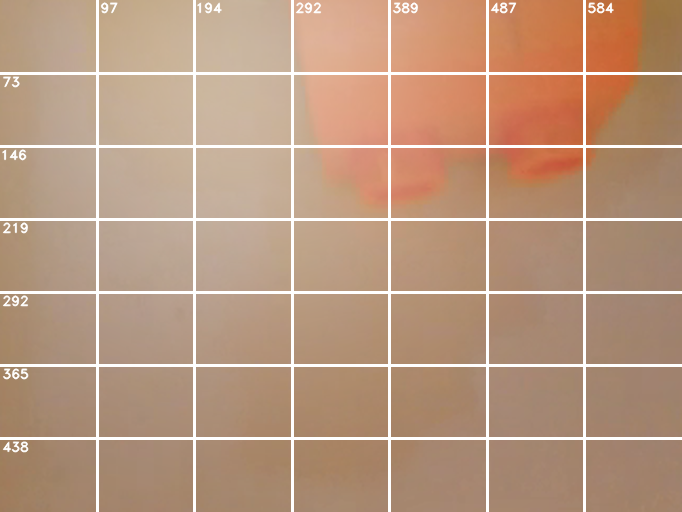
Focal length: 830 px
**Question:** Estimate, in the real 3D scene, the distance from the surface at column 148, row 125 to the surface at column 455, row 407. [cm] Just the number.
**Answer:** 4.7

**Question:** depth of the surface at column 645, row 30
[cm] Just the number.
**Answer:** 9.6

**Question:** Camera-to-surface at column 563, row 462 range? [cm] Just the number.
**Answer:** 8.8

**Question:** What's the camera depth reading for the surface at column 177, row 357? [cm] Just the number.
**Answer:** 9.1

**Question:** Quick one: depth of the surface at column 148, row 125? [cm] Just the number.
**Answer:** 9.6

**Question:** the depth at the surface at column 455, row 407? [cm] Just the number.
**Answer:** 9.0

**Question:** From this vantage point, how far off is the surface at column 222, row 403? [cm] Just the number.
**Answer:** 9.0

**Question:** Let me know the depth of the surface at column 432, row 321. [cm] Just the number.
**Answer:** 9.1

